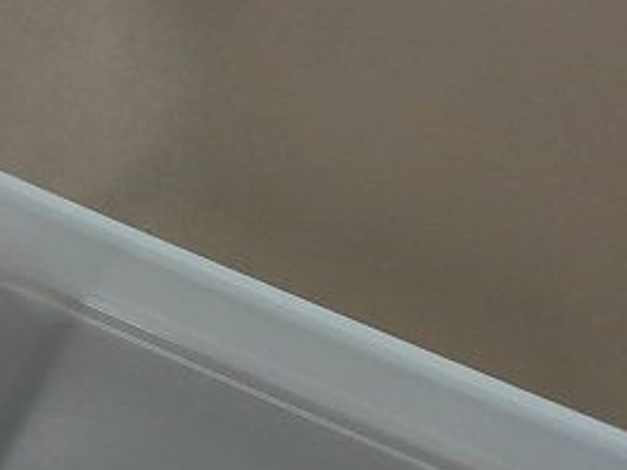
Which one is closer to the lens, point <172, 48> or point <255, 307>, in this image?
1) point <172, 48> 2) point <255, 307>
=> 2
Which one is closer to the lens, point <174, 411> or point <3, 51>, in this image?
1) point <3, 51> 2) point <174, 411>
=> 2
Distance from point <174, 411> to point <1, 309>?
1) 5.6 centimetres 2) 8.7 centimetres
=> 2
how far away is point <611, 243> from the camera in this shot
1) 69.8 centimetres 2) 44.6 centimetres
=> 2
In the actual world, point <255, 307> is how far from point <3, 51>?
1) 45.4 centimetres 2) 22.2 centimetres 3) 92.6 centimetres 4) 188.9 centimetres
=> 2
